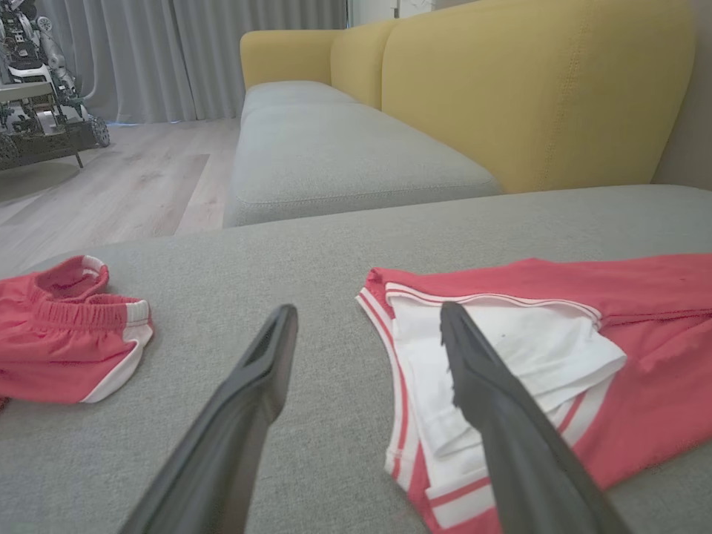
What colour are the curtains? The curtains are grey.
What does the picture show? A gripper's two dark fingers reach over a grey sofa seat where red and white clothes are lying, with a robot on the floor in the background.
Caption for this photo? Red and white clothes on a sofa
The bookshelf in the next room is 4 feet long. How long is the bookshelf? 4 feet
Pixel <221, 124> or the yellow backrest at <537, 82>: which one is nearer the camera? the yellow backrest at <537, 82>
